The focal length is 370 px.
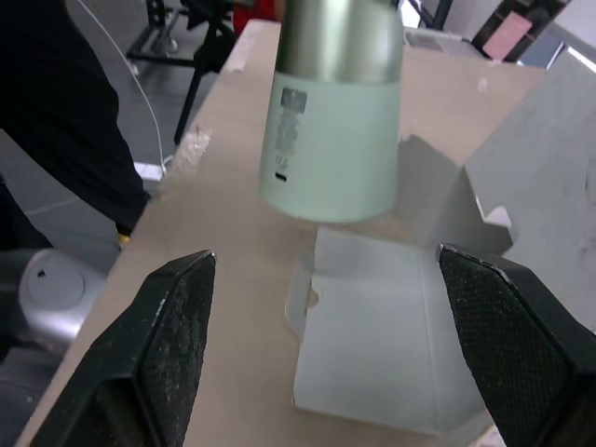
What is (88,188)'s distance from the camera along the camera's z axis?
0.985 m

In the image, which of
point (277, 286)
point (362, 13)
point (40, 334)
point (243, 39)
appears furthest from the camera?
point (243, 39)

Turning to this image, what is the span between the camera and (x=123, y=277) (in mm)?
240

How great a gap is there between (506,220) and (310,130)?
0.343 feet

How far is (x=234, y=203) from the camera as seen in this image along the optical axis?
307mm

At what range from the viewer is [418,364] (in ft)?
0.734

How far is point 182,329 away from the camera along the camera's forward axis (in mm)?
74

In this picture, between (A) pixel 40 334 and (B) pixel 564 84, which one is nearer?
(B) pixel 564 84

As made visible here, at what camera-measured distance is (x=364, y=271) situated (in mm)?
272

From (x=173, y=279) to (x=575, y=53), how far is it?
21.4 cm

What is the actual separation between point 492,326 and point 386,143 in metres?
0.130

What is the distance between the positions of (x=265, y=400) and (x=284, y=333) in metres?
0.042

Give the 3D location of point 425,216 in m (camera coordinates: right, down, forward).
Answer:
(0.097, -0.007, 0.285)

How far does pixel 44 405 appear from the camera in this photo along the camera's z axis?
0.598 feet

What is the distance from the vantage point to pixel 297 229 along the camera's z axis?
29.4 centimetres

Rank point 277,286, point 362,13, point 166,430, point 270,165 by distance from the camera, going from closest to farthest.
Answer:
point 166,430
point 362,13
point 270,165
point 277,286

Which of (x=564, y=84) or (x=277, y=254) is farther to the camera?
(x=277, y=254)

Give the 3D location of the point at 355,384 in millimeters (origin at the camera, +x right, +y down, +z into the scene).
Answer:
(31, 91, 209)

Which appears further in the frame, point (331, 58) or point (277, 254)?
point (277, 254)

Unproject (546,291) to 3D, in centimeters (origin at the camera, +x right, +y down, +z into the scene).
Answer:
(4.8, 1.3, 7.1)

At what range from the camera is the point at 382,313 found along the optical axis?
247 mm

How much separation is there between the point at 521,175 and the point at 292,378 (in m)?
0.162

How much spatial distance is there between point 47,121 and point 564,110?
0.965m
